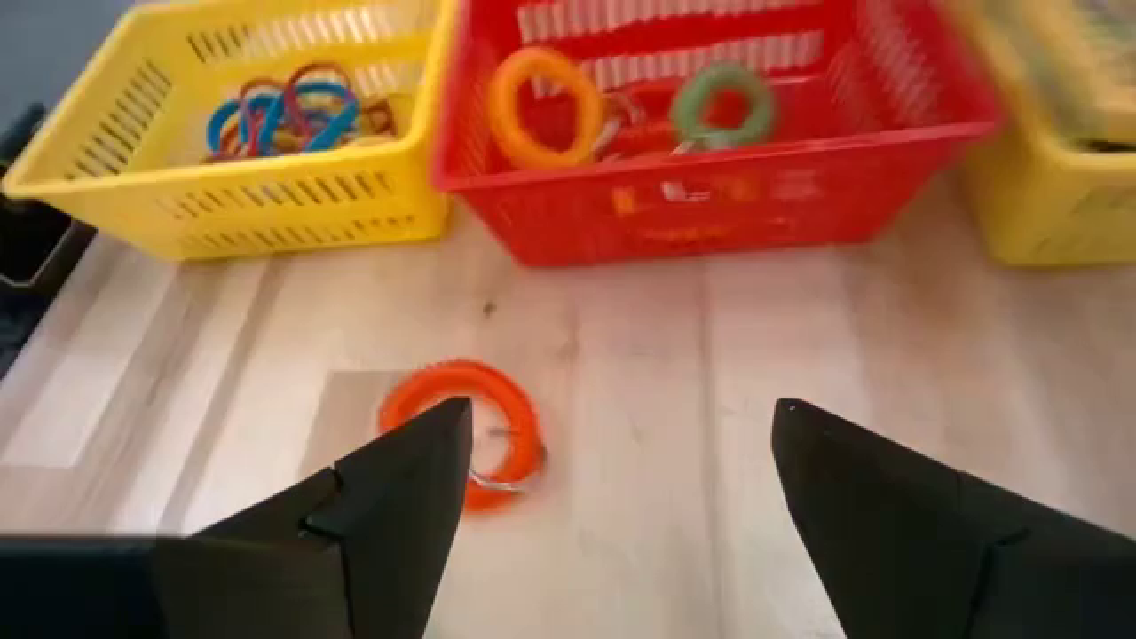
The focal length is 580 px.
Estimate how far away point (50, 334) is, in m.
0.24
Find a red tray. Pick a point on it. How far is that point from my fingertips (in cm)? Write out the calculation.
Where the fingertips would meet: at (624, 420), depth ≈ 10.9 cm
Red tray: at (710, 197), depth ≈ 16.9 cm
Forward = object depth - fingertip depth = 16.9 - 10.9 = 6.0 cm
Right of the fingertips ≈ 3.1 cm
Down from the fingertips ≈ -5.5 cm
Straight-line distance = √(forward² + right² + down²) = √(6.0² + 3.1² + (-5.5)²) = 8.7 cm
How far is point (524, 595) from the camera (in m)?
0.16
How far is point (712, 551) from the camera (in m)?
0.15
